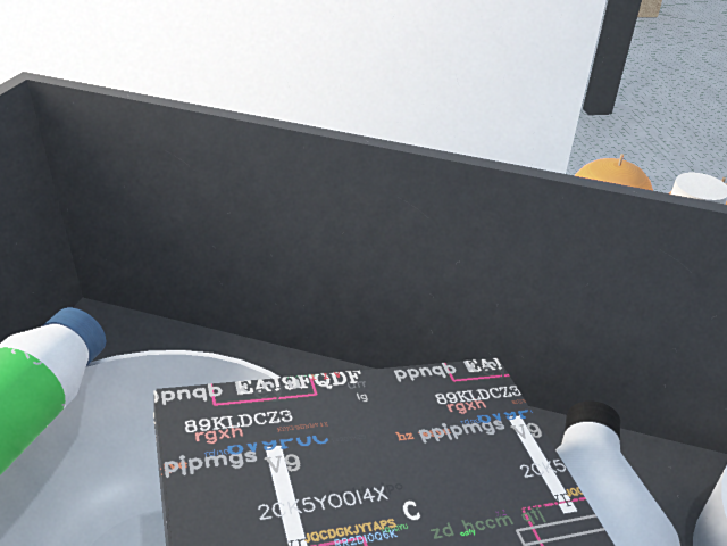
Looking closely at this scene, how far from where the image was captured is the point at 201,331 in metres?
0.524

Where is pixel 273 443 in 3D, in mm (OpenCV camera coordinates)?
(-37, 69, 303)

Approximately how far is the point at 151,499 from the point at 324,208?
187 mm

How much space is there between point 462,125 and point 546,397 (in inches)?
19.89

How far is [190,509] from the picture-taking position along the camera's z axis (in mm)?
272

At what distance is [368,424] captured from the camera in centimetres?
31.9

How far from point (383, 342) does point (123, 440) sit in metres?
0.167

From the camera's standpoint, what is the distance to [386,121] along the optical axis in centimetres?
88.0

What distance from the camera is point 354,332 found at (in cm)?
48.6

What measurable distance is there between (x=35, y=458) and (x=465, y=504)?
0.769 ft

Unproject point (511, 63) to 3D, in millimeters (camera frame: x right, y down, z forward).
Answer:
(174, -247, 861)

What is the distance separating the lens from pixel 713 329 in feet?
1.316

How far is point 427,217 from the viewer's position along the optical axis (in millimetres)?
416

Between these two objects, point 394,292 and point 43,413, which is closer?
point 43,413

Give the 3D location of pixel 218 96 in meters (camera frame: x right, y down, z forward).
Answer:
(-0.159, -0.195, 0.825)

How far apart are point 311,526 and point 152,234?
27.3 centimetres

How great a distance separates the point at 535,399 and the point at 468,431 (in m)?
0.162

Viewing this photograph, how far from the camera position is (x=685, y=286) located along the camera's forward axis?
391 mm

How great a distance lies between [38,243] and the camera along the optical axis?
487 millimetres
